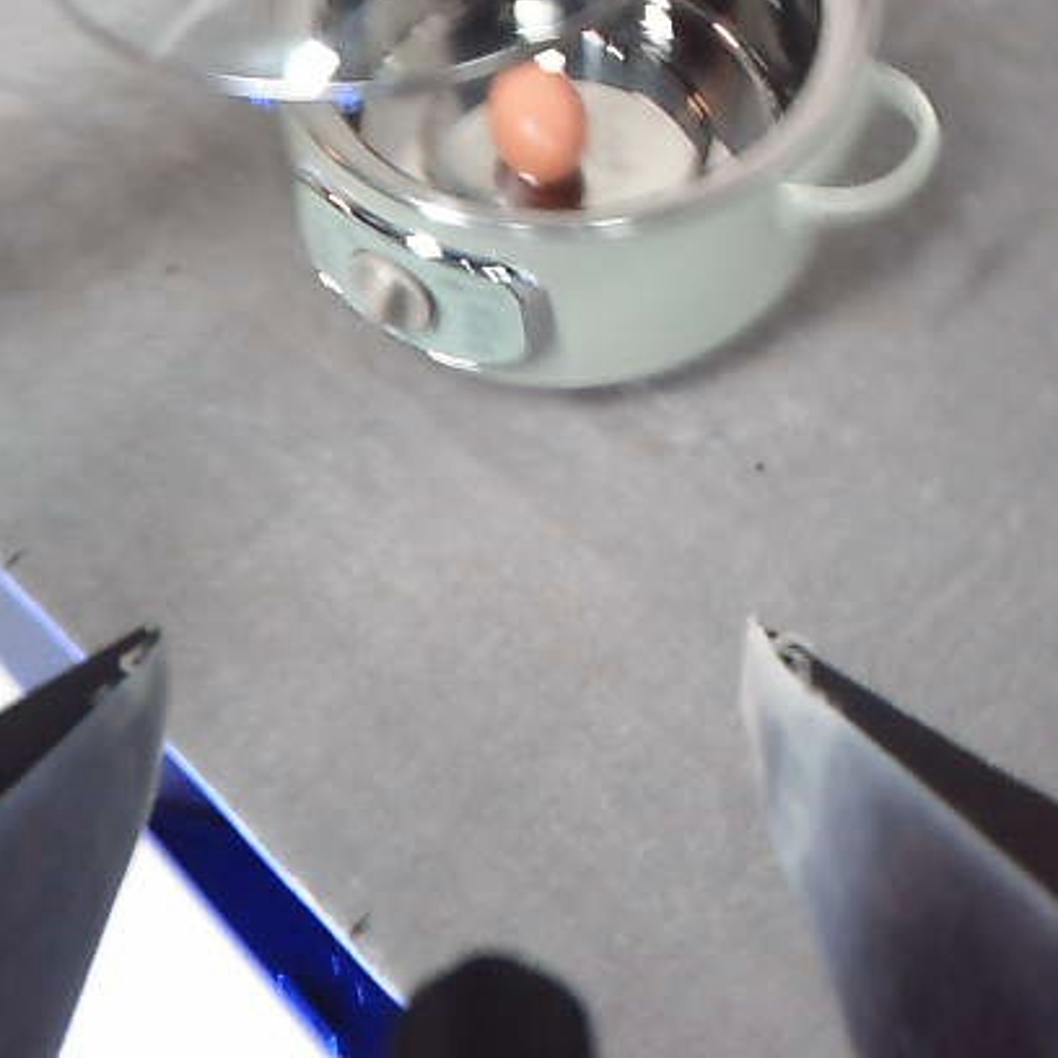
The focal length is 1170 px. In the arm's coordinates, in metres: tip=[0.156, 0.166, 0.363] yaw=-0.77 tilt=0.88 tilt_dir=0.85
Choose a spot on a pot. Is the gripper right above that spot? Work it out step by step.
Pot: pixel (639, 309)
Spot straight below the gripper: (516, 976)
Gap right in the picture ≈ 0.049 m
Gap up in the picture ≈ 0.228 m
Picture right, in the arm's axes = (cos(yaw), sin(yaw)) = (cos(-0.77), sin(-0.77)) = (0.718, -0.696)
Picture up, in the arm's axes = (-sin(yaw), cos(yaw)) = (0.696, 0.718)
Move = gap right × picture right + gap up × picture up = 0.049 × (0.718, -0.696) + 0.228 × (0.696, 0.718) = (0.194, 0.130) m
Target = tip + move = (0.156, 0.166) + (0.194, 0.130) = (0.350, 0.296) m
Distance to move = √(0.194² + 0.130²) = 0.234 m
Lined up (within 0.02 m)? 0.234 ≥ 0.02, so no
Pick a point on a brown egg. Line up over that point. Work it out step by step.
Brown egg: pixel (535, 123)
Spot straight below the gripper: (516, 976)
Gap right in the picture ≈ 0.011 m
Gap up in the picture ≈ 0.318 m
Picture right, in the arm's axes = (cos(yaw), sin(yaw)) = (cos(-0.77), sin(-0.77)) = (0.718, -0.696)
Picture up, in the arm's axes = (-sin(yaw), cos(yaw)) = (0.696, 0.718)
Move = gap right × picture right + gap up × picture up = 0.011 × (0.718, -0.696) + 0.318 × (0.696, 0.718) = (0.229, 0.221) m
Target = tip + move = (0.156, 0.166) + (0.229, 0.221) = (0.385, 0.387) m
Distance to move = √(0.229² + 0.221²) = 0.318 m
Lined up before moving (within 0.02 m)? 0.318 ≥ 0.02, so no
